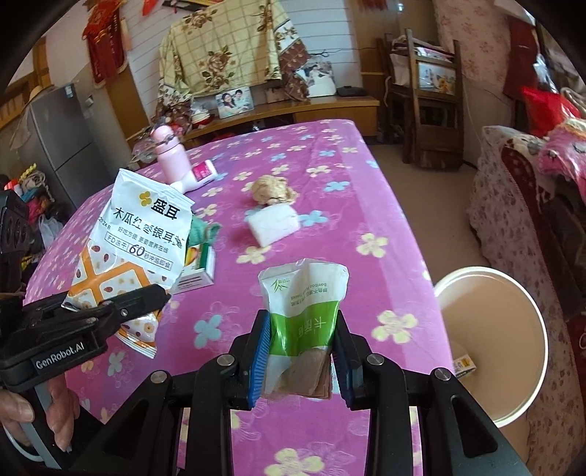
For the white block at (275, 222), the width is 6.0 cm.
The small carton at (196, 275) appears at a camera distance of 24.5 cm.
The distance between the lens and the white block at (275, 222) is 27.4 cm.
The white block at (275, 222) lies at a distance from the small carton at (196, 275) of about 11.5 cm.
